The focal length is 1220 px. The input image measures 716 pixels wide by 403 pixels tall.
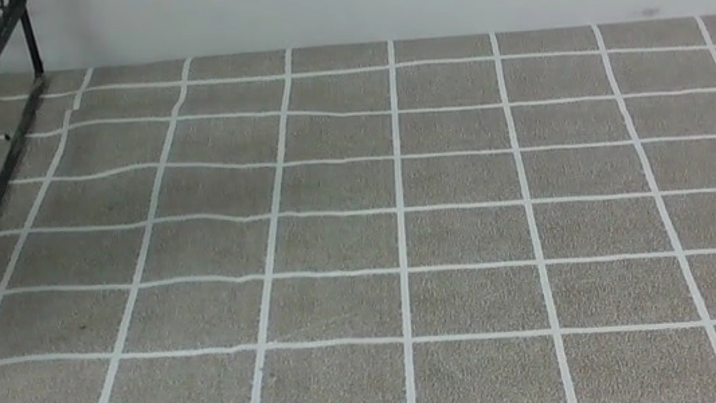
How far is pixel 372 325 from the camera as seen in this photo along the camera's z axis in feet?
1.33

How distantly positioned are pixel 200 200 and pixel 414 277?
101 millimetres

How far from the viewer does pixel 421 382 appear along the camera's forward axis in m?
0.38

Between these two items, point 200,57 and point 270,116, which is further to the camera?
point 200,57

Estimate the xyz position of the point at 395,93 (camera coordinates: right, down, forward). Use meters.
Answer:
(0.017, -0.048, 0.547)

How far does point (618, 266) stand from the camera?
0.42 m

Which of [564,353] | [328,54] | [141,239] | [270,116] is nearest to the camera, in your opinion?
[564,353]

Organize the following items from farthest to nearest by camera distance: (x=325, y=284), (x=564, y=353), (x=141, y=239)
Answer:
(x=141, y=239)
(x=325, y=284)
(x=564, y=353)

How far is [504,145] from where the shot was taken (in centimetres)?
50.0

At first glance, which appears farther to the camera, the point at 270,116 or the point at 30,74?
the point at 30,74

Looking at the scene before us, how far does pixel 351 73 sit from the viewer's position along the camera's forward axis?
1.858ft

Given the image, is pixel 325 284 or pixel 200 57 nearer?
pixel 325 284

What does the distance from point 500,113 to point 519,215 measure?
0.08 metres

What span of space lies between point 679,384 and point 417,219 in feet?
0.41

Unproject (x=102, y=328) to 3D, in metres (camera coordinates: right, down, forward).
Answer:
(-0.087, 0.043, 0.414)

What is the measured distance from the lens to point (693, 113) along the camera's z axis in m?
0.51

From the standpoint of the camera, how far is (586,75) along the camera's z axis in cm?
54.7

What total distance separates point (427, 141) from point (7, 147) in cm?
18.1

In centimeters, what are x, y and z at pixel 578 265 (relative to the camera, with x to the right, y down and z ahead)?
(7.7, 2.2, 42.7)

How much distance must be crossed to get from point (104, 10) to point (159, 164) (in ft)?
0.38

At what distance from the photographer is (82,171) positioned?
506 millimetres

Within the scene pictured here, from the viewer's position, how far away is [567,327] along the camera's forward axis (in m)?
0.40

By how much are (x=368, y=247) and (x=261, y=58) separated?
173mm
